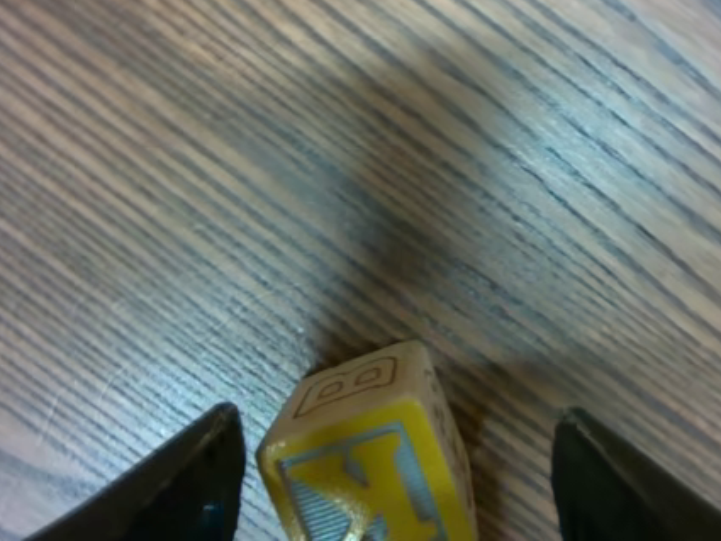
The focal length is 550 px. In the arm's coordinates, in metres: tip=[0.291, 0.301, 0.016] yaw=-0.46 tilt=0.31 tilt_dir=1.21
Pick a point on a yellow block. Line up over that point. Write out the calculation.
Yellow block: pixel (368, 465)
Going straight down, the gripper lands at: (394, 435)
Gap right in the image ≈ -0.004 m
Gap up in the image ≈ -0.002 m
Image right, in the arm's axes = (cos(yaw), sin(yaw)) = (cos(-0.46), sin(-0.46)) = (0.896, -0.444)
Image up, in the arm's axes = (-sin(yaw), cos(yaw)) = (0.444, 0.896)
Move = gap right × image right + gap up × image up = -0.004 × (0.896, -0.444) + (-0.002) × (0.444, 0.896) = (-0.004, 0.000) m
New position = tip + move = (0.291, 0.301) + (-0.004, 0.000) = (0.287, 0.301) m
Length of the move = √((-0.004)² + 0.000²) = 0.004 m
Lined up before the move (within 0.02 m)? 0.004 < 0.02, so yes
